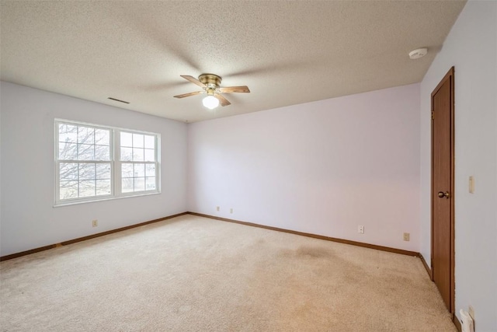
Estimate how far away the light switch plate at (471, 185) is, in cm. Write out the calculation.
Opposite edges: (471, 175), (471, 193)
True size ≈ 12.0 cm
Size in pixels = 193 - 175 = 18 px
Focal length ≈ 200 px
Depth = focal length · true size / size in pixels = 200 · 12.0 / 18 = 133.3 cm
